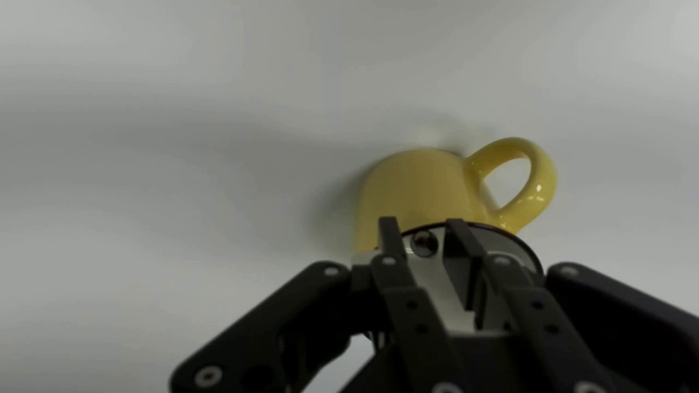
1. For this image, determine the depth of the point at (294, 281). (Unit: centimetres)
Approximately 12 centimetres.
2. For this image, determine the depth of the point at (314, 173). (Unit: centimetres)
Approximately 26 centimetres.
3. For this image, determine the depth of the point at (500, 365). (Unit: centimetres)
Approximately 9 centimetres.
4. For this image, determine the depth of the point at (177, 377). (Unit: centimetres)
Approximately 8 centimetres.
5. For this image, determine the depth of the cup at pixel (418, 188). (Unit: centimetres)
Approximately 20 centimetres.
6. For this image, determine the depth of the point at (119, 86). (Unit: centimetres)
Approximately 22 centimetres.
